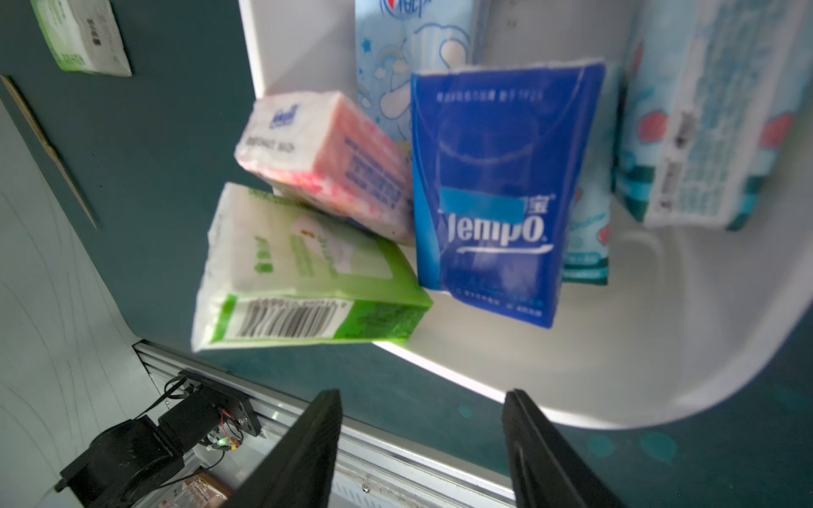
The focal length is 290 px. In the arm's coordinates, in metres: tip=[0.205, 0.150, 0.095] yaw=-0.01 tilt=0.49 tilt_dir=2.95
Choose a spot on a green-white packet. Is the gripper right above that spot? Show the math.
Green-white packet: at (77, 23)
Spot straight below the gripper: (448, 370)
Offset right in the picture ≈ -0.333 m
Offset up in the picture ≈ 0.153 m
Picture right, in the arm's axes = (cos(yaw), sin(yaw)) = (cos(-0.01), sin(-0.01)) = (1.000, -0.010)
Picture up, in the arm's axes = (-sin(yaw), cos(yaw)) = (0.010, 1.000)
Move = offset right * picture right + offset up * picture up = -0.333 * (1.000, -0.010) + 0.153 * (0.010, 1.000) = (-0.331, 0.156) m
New position = tip + move = (0.205, 0.150) + (-0.331, 0.156) = (-0.126, 0.306) m
Distance to move = sqrt((-0.331)^2 + 0.156^2) = 0.366 m
Lined up (within 0.02 m)? 0.366 >= 0.02, so no
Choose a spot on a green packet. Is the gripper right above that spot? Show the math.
Green packet: at (303, 281)
Spot straight below the gripper: (448, 370)
Offset right in the picture ≈ -0.034 m
Offset up in the picture ≈ 0.043 m
Picture right, in the arm's axes = (cos(yaw), sin(yaw)) = (cos(-0.01), sin(-0.01)) = (1.000, -0.010)
Picture up, in the arm's axes = (-sin(yaw), cos(yaw)) = (0.010, 1.000)
Move = offset right * picture right + offset up * picture up = -0.034 * (1.000, -0.010) + 0.043 * (0.010, 1.000) = (-0.034, 0.043) m
New position = tip + move = (0.205, 0.150) + (-0.034, 0.043) = (0.171, 0.193) m
Distance to move = sqrt((-0.034)^2 + 0.043^2) = 0.055 m
Lined up (within 0.02 m)? 0.055 >= 0.02, so no
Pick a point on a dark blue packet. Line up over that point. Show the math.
Dark blue packet: at (501, 125)
Spot straight below the gripper: (448, 370)
Offset right in the picture ≈ 0.009 m
Offset up in the picture ≈ 0.083 m
Picture right, in the arm's axes = (cos(yaw), sin(yaw)) = (cos(-0.01), sin(-0.01)) = (1.000, -0.010)
Picture up, in the arm's axes = (-sin(yaw), cos(yaw)) = (0.010, 1.000)
Move = offset right * picture right + offset up * picture up = 0.009 * (1.000, -0.010) + 0.083 * (0.010, 1.000) = (0.010, 0.083) m
New position = tip + move = (0.205, 0.150) + (0.010, 0.083) = (0.215, 0.233) m
Distance to move = sqrt(0.010^2 + 0.083^2) = 0.084 m
Already lined up (within 0.02 m)? 0.084 >= 0.02, so no
